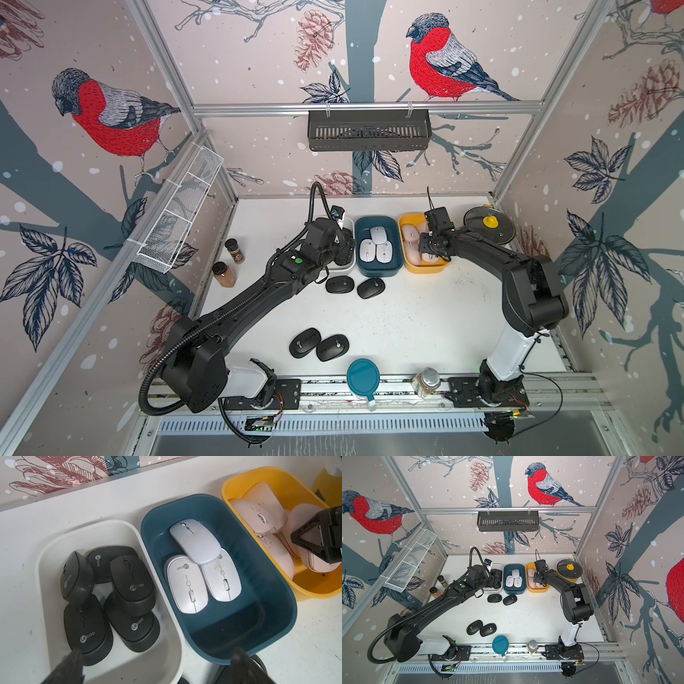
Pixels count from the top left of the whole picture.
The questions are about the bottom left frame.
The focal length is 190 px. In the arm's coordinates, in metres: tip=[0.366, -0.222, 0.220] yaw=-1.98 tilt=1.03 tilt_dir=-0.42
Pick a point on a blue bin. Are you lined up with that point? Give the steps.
Blue bin: at (265, 573)
Going straight down, the gripper lands at: (153, 667)
Offset right in the picture: about 0.175 m
Offset up in the picture: about 0.119 m
Picture right, in the arm's axes = (cos(yaw), sin(yaw)) = (cos(-1.98), sin(-1.98)) = (-0.398, -0.917)
Picture up, in the arm's axes = (-sin(yaw), cos(yaw)) = (0.917, -0.398)
Move = offset right * picture right + offset up * picture up = 0.175 * (-0.398, -0.917) + 0.119 * (0.917, -0.398) = (0.039, -0.208) m
Target = tip + move = (0.366, -0.222) + (0.039, -0.208) = (0.405, -0.430) m
Length of the move = sqrt(0.039^2 + (-0.208)^2) = 0.212 m
Lined up (within 0.02 m)? 0.212 >= 0.02, so no
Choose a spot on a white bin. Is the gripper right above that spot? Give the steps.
White bin: at (107, 535)
Going straight down, the gripper lands at: (153, 667)
Offset right in the picture: about -0.082 m
Offset up in the picture: about 0.190 m
Picture right, in the arm's axes = (cos(yaw), sin(yaw)) = (cos(-1.98), sin(-1.98)) = (-0.398, -0.917)
Picture up, in the arm's axes = (-sin(yaw), cos(yaw)) = (0.917, -0.398)
Move = offset right * picture right + offset up * picture up = -0.082 * (-0.398, -0.917) + 0.190 * (0.917, -0.398) = (0.207, 0.000) m
Target = tip + move = (0.366, -0.222) + (0.207, 0.000) = (0.573, -0.222) m
Length of the move = sqrt(0.207^2 + 0.000^2) = 0.207 m
Lined up (within 0.02 m)? 0.207 >= 0.02, so no
